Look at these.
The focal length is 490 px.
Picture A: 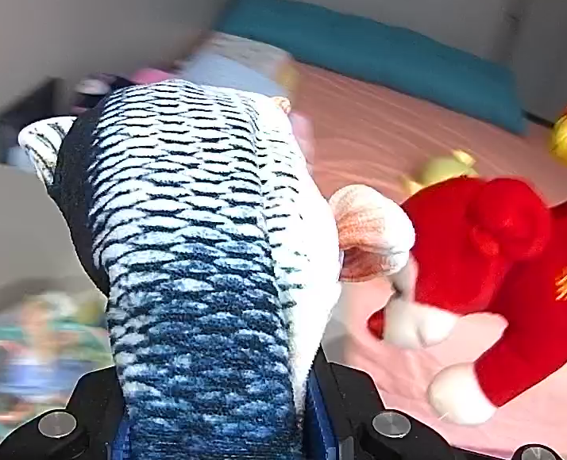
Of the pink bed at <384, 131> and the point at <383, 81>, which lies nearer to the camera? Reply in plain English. the pink bed at <384, 131>
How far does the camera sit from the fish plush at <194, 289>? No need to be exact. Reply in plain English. It's about 9 cm away.
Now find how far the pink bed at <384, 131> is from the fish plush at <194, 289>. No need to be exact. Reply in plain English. Around 156 cm, point to point.
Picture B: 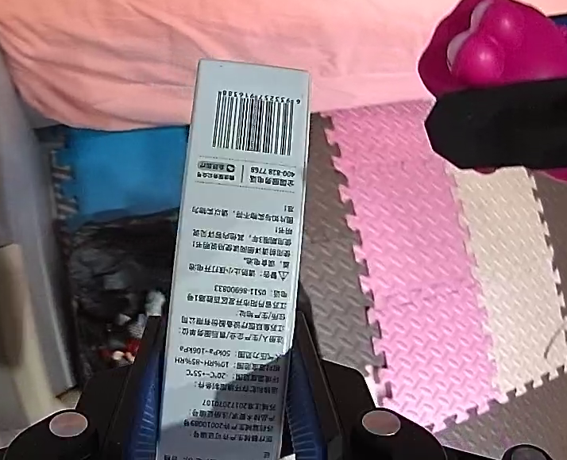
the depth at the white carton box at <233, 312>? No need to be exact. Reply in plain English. 10 cm from the camera.
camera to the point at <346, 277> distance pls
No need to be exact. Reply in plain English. About 98 cm.
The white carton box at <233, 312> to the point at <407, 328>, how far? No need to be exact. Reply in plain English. 95 cm
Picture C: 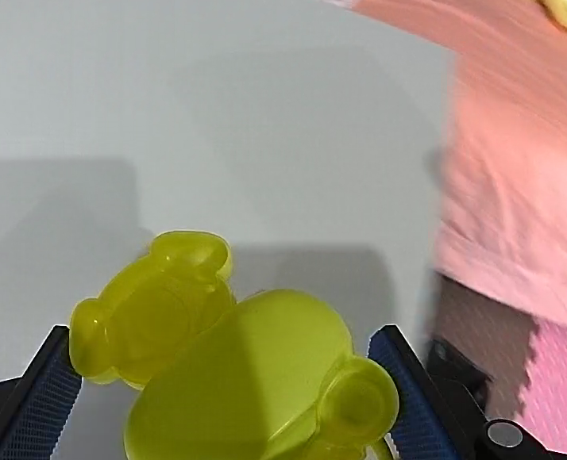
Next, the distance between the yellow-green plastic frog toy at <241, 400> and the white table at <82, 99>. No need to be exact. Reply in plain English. I get 17 cm.
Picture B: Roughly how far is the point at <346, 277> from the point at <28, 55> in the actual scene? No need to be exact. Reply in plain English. Roughly 71 cm in a straight line.
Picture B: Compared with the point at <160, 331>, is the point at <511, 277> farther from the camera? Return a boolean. true
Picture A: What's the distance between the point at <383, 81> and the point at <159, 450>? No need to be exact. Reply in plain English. 202 cm or so.
